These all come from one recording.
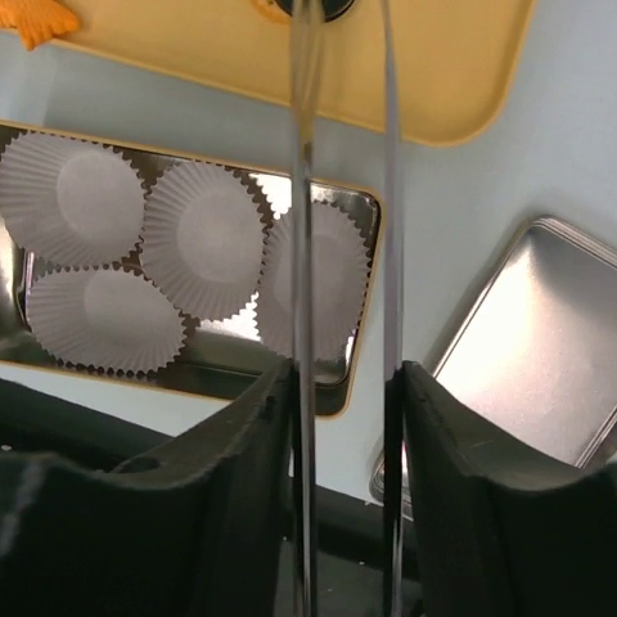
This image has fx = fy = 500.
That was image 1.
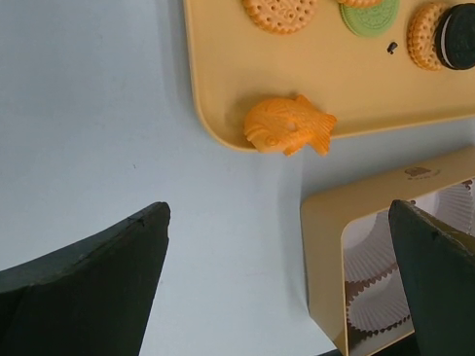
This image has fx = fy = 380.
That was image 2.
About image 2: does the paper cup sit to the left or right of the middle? Right
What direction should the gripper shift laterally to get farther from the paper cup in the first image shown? Right
